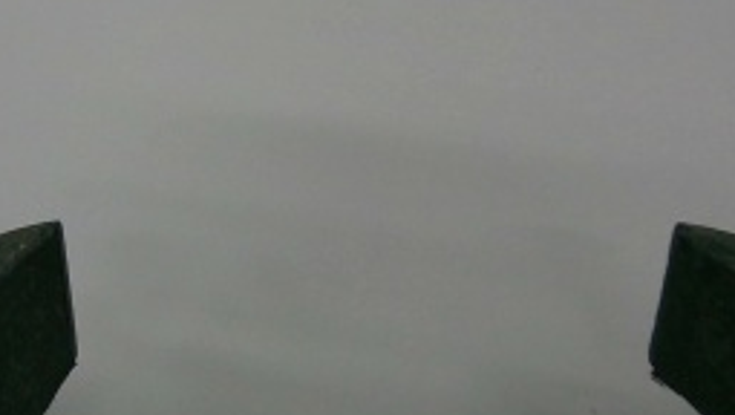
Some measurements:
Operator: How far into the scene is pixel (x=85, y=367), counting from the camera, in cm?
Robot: About 11.3cm.
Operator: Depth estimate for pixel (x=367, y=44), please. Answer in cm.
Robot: About 17.9cm.
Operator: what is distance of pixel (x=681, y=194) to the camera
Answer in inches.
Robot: About 6.0in.
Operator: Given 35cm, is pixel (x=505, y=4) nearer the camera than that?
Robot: Yes.
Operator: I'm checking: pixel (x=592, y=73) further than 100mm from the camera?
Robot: Yes.
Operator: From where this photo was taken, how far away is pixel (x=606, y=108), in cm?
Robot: About 17.0cm.
